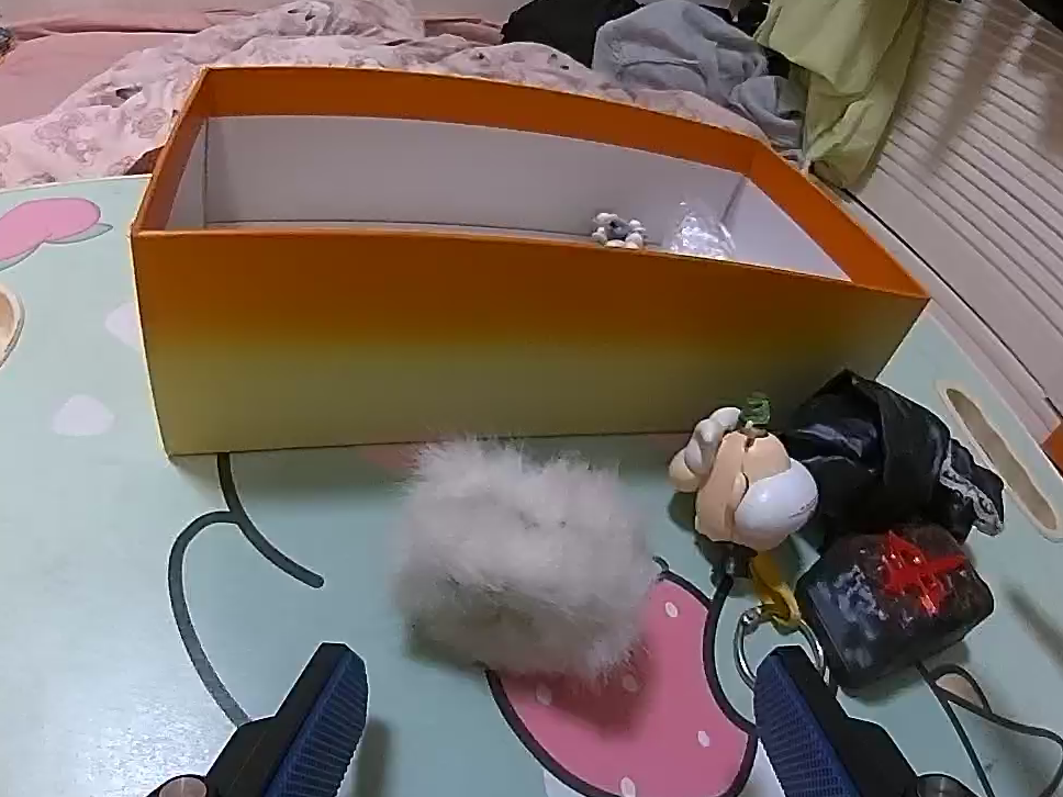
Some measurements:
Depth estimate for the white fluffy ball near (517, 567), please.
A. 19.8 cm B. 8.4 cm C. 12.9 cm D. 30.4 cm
C. 12.9 cm
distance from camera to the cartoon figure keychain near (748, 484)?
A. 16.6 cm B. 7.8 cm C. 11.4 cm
A. 16.6 cm
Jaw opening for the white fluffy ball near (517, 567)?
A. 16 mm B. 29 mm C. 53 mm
C. 53 mm
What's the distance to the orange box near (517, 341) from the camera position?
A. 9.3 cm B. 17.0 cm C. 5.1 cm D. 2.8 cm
B. 17.0 cm
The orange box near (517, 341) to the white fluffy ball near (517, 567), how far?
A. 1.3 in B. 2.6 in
B. 2.6 in
